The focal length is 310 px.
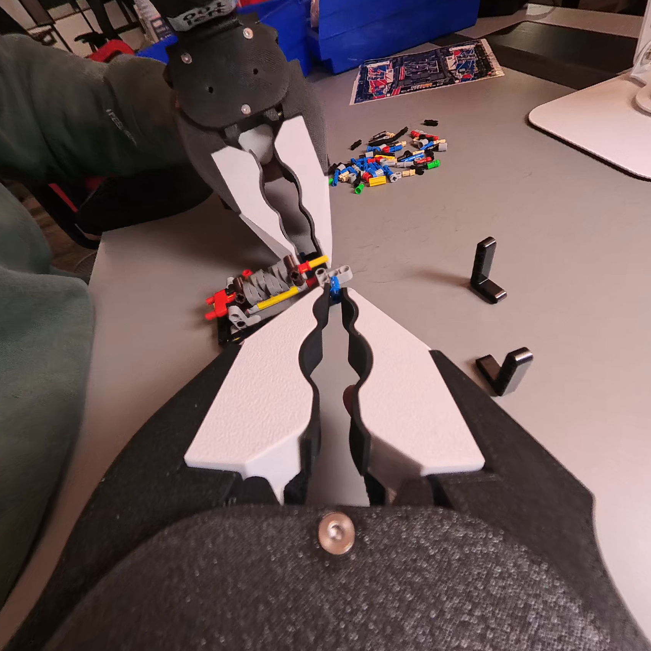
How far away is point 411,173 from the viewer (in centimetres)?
29.5

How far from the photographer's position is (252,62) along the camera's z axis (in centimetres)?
18.9

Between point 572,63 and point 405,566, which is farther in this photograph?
point 572,63

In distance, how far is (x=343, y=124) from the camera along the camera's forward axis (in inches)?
15.87

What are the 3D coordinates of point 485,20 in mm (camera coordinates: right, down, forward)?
(286, -545, 520)

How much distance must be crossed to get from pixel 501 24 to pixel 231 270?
625mm

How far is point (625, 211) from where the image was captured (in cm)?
21.0

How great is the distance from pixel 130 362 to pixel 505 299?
0.898 ft

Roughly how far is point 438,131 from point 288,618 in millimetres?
413

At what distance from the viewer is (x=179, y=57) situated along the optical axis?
0.185 metres

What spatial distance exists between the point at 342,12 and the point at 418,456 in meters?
0.638

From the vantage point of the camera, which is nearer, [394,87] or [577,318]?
[577,318]

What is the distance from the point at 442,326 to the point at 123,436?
217 mm

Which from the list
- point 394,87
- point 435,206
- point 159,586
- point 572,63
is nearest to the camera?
point 159,586

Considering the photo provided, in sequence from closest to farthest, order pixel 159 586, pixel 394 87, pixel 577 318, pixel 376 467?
pixel 159 586 < pixel 376 467 < pixel 577 318 < pixel 394 87

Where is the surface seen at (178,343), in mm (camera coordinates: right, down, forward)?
(-112, 13, 244)

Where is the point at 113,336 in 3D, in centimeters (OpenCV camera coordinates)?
(-17.6, 0.8, 26.7)

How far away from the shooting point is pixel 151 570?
1.87 inches

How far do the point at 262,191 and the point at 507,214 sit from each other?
189 mm

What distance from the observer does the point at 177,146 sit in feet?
0.997

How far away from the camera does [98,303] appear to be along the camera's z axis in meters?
0.300

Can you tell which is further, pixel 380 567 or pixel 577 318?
pixel 577 318

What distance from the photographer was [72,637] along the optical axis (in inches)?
1.66
